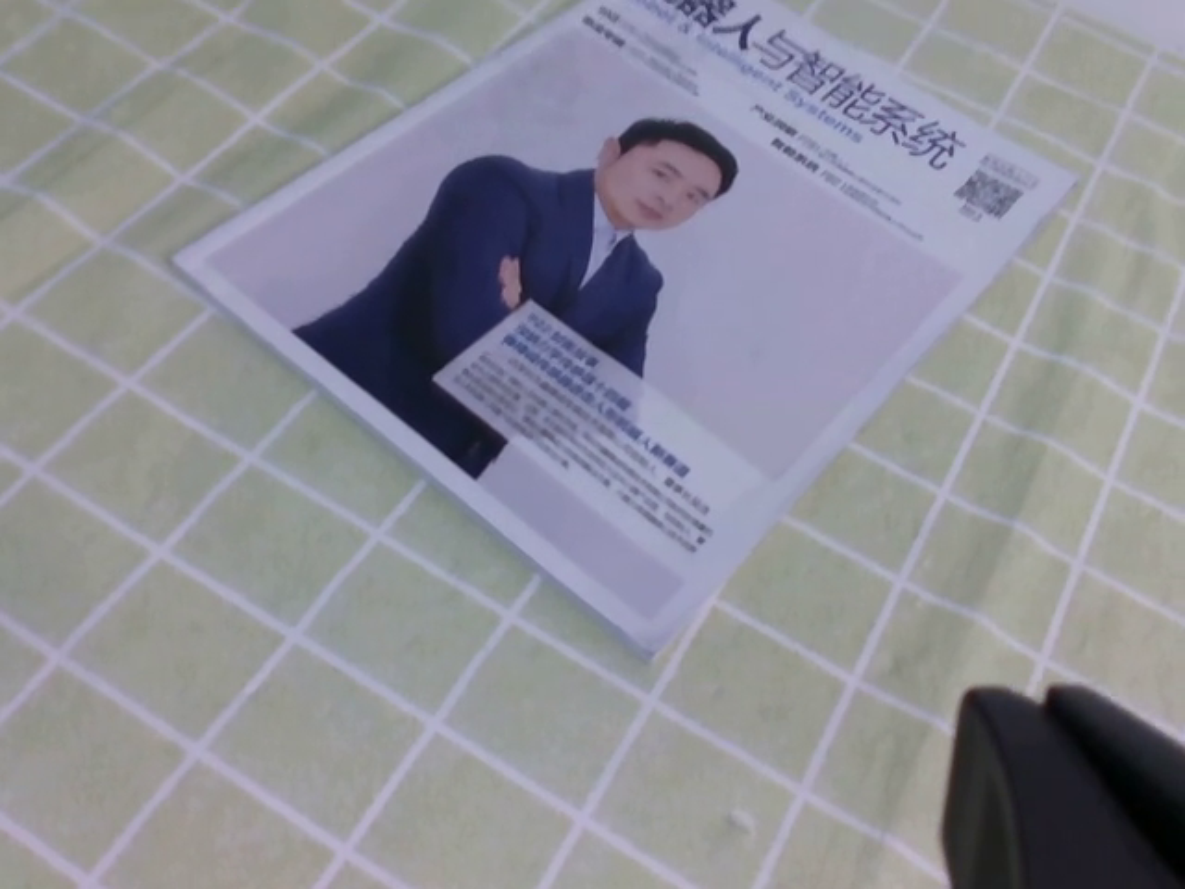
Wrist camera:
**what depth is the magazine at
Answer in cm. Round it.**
41

